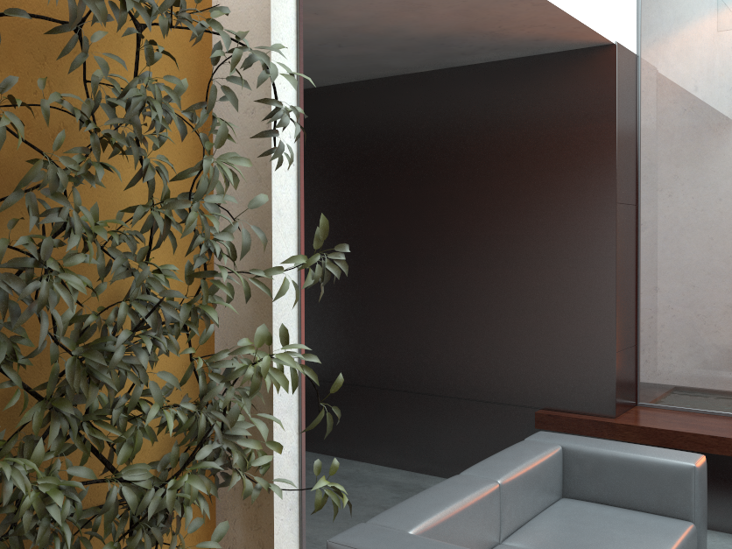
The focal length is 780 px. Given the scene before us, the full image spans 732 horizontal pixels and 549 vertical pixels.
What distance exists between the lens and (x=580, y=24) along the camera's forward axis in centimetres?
445

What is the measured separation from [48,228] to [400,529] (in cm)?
172

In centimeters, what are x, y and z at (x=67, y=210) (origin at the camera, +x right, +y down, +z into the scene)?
(-68, -15, 179)

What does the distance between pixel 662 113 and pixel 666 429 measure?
2.09m

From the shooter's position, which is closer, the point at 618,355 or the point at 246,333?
the point at 246,333

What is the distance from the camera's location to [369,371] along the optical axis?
20.0 feet

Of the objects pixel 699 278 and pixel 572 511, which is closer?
pixel 572 511

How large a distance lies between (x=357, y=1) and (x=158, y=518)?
295 centimetres

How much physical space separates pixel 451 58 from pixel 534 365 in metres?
2.18

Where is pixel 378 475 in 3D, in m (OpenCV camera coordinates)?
(0.10, 1.50, 5.82)

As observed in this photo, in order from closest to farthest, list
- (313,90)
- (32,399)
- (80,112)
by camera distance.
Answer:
(80,112), (32,399), (313,90)

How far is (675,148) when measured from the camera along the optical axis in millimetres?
5130

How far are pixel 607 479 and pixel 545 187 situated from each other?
6.62 ft

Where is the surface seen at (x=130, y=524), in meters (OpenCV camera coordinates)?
(-0.62, 0.66, 2.09)

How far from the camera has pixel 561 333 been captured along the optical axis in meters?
5.15

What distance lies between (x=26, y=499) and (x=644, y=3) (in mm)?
4960

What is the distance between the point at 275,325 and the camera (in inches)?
92.8

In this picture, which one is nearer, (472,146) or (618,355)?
(618,355)

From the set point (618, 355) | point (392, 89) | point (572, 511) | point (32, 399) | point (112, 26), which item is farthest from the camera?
point (392, 89)

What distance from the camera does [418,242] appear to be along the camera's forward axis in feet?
19.0

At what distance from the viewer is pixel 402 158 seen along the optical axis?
584 cm

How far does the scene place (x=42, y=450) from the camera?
1.75m

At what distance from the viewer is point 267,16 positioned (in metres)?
2.32
